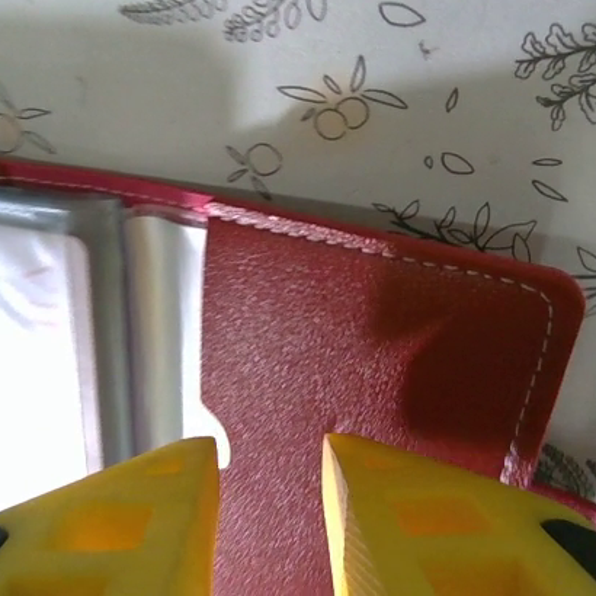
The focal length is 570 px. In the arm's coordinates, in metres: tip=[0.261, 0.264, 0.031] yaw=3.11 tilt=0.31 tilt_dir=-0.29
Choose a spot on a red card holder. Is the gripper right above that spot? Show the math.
Red card holder: pixel (416, 345)
Going straight down, the gripper lands at: (290, 416)
Error right in the picture ≈ 0.020 m
Error up in the picture ≈ 0.020 m
Picture right, in the arm's axes = (cos(yaw), sin(yaw)) = (cos(3.11), sin(3.11)) = (-1.000, 0.032)
Picture up, in the arm's axes = (-sin(yaw), cos(yaw)) = (-0.032, -1.000)
Move = error right × picture right + error up × picture up = 0.020 × (-1.000, 0.032) + 0.020 × (-0.032, -1.000) = (-0.021, -0.019) m
Target = tip + move = (0.261, 0.264) + (-0.021, -0.019) = (0.240, 0.245) m
Distance to move = √((-0.021)² + (-0.019)²) = 0.028 m
Lined up (within 0.02 m)? 0.028 ≥ 0.02, so no
